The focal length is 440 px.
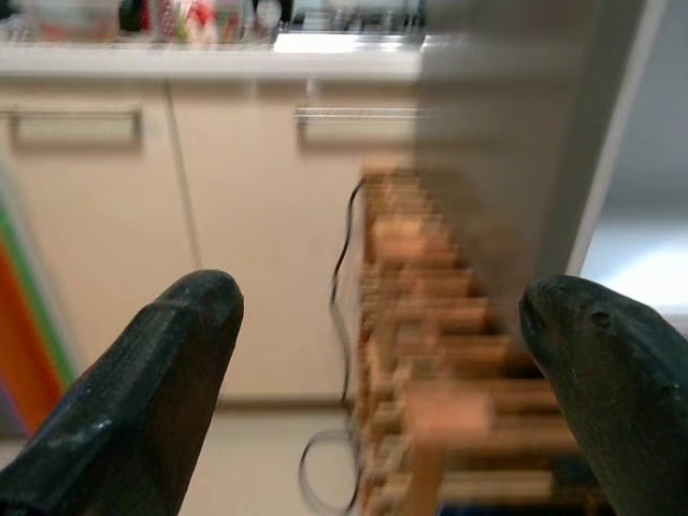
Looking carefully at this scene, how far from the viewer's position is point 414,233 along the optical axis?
474mm

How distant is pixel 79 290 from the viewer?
2.664 ft

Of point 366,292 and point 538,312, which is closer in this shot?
point 538,312

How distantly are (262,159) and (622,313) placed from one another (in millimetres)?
661

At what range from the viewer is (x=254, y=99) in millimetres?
649

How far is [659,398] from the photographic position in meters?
0.061

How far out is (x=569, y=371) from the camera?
0.084 metres

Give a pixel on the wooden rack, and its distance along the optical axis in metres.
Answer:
(430, 323), 0.358 metres

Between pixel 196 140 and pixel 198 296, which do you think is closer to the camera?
pixel 198 296

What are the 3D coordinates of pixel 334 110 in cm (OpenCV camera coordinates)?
(-1.5, -21.1, 65.3)

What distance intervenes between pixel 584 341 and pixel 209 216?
718mm

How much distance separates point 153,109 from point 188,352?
681mm

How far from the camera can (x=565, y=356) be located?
0.085m

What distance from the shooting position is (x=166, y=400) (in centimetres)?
6.4

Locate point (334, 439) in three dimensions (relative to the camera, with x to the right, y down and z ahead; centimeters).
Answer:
(-2.2, 41.0, 95.6)

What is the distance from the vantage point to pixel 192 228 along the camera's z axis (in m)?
0.749

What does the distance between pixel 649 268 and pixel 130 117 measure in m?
0.678

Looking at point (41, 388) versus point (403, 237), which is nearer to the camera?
point (403, 237)
